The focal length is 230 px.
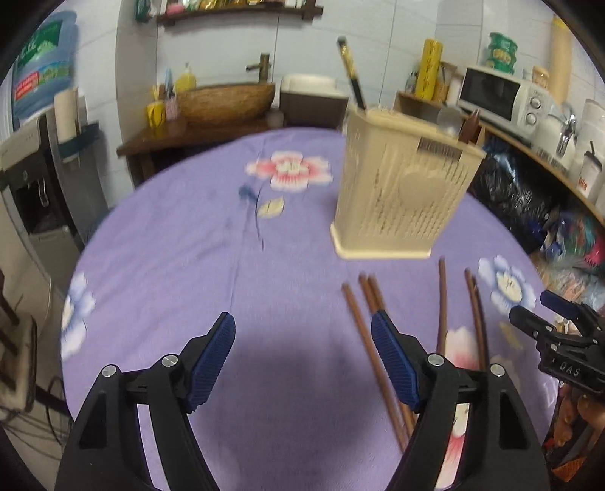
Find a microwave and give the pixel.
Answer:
(495, 98)

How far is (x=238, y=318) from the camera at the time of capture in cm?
19.0

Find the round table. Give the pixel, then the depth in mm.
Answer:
(170, 234), 253 mm

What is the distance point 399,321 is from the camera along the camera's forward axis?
20.3cm

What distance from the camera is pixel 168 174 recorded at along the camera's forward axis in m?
0.37

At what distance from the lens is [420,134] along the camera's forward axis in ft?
0.51

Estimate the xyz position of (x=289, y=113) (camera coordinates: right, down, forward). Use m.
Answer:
(-0.046, -0.453, 0.654)

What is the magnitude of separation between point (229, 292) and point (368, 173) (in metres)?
0.16

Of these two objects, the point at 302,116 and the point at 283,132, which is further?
the point at 302,116

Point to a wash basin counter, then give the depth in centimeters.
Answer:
(227, 102), 59.5 centimeters

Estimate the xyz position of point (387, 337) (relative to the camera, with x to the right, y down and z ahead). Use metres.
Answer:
(0.036, 0.036, 0.091)

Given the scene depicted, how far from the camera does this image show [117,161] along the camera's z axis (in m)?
0.62

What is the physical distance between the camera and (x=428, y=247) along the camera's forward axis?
0.26m

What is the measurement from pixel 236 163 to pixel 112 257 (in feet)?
0.92

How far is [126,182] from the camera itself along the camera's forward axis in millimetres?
695

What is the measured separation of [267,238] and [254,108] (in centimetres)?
63.9

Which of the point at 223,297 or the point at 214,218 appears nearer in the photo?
the point at 223,297

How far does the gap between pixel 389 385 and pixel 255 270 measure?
6.47 inches

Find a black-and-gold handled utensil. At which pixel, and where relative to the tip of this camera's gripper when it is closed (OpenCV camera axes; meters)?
(352, 72), offset (0.042, -0.189, 0.019)

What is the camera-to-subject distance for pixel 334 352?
17.7 centimetres

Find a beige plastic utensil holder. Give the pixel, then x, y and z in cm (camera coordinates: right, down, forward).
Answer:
(401, 189), at (9.1, -5.9, 19.6)

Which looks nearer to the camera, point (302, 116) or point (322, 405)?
point (322, 405)
